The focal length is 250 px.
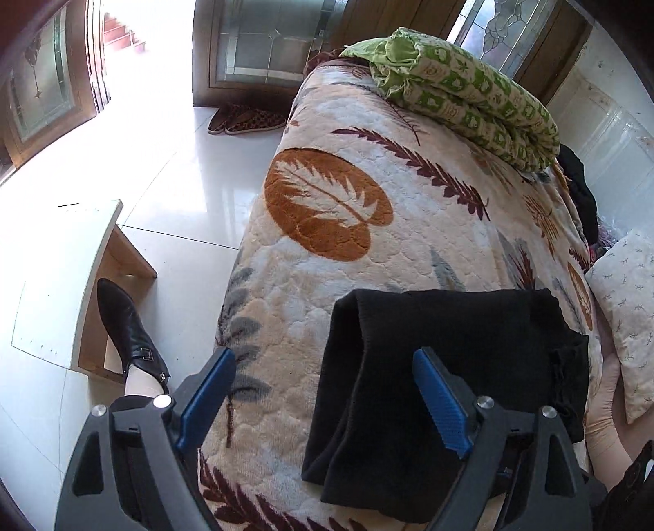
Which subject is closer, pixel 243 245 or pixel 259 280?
pixel 259 280

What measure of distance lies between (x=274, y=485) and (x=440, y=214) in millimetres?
282

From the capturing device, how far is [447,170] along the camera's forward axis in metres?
0.286

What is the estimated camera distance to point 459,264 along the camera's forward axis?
0.712 ft

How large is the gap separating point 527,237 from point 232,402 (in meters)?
0.436

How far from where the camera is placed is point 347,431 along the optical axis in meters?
0.113

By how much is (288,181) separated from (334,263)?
0.330 feet

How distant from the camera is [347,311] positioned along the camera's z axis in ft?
0.490

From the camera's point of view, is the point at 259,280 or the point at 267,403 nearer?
the point at 267,403

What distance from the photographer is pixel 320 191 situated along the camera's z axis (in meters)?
0.220

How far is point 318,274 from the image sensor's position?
182mm

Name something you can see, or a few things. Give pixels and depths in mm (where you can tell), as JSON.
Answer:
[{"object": "low wooden table", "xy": [61, 277]}, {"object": "black pants", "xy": [388, 395], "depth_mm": 123}, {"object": "black boot", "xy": [126, 326], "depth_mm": 351}, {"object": "white pillow", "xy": [630, 318]}, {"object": "green patterned quilt", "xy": [470, 97], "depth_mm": 288}, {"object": "leaf-patterned blanket", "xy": [327, 204], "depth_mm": 213}]

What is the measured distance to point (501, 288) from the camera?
0.733ft

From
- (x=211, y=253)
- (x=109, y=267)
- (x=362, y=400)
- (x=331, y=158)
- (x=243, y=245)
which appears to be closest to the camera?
(x=362, y=400)

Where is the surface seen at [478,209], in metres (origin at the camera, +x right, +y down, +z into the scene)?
(0.202, -0.092, 0.271)

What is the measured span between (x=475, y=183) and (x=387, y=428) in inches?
13.50

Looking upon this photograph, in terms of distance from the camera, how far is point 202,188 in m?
0.716

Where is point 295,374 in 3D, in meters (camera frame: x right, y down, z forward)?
(-0.017, 0.059, 0.149)
